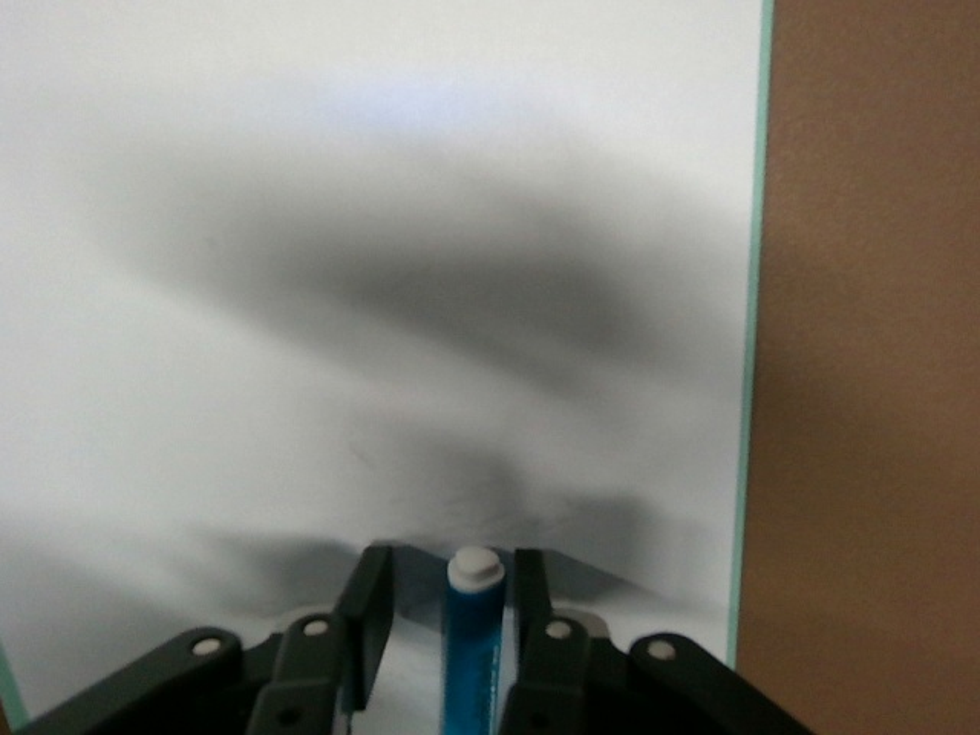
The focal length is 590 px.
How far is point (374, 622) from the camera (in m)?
0.136
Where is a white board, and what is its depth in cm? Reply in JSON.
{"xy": [385, 230], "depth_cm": 13.8}
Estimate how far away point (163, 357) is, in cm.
14.8
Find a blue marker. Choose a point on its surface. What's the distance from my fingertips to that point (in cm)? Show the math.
Where the fingertips would meet: at (454, 585), depth ≈ 16.4 cm
Blue marker: at (470, 643), depth ≈ 14.9 cm
Forward = object depth − fingertip depth = 14.9 − 16.4 = -1.5 cm
Right of the fingertips ≈ 0.5 cm
Down from the fingertips ≈ 0.9 cm
Straight-line distance = √(forward² + right² + down²) = √((-1.5)² + 0.5² + 0.9²) = 1.8 cm
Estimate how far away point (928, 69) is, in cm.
12.6
